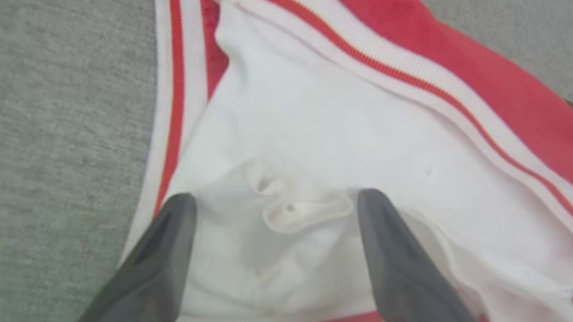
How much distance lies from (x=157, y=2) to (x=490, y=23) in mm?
158

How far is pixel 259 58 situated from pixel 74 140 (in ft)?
0.18

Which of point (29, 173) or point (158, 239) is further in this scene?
point (29, 173)

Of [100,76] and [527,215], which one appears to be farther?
[527,215]

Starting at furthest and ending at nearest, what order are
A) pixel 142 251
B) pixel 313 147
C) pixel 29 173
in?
pixel 313 147
pixel 29 173
pixel 142 251

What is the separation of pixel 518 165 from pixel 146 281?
12.9 centimetres

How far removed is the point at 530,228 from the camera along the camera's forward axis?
14.2cm

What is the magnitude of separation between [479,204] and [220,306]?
9.3 centimetres

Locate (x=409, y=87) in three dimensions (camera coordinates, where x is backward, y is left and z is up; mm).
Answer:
(-139, -41, 25)

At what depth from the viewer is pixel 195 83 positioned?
5.02 inches

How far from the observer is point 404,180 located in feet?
0.44

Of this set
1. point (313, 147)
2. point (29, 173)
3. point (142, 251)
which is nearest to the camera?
point (142, 251)

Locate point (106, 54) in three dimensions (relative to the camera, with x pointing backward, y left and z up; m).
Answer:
(-0.122, 0.052, 0.031)

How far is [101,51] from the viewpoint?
122 mm

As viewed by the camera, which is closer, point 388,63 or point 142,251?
point 142,251

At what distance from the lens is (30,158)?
10.6 centimetres

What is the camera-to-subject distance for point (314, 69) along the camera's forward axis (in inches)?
5.18

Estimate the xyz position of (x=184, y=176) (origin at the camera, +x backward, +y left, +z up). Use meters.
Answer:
(-0.113, 0.028, -0.004)

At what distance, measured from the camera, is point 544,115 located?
163 millimetres

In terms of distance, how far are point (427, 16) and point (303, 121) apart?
0.06 m

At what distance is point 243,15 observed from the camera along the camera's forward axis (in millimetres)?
127

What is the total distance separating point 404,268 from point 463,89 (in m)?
0.09

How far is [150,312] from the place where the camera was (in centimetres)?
7.3
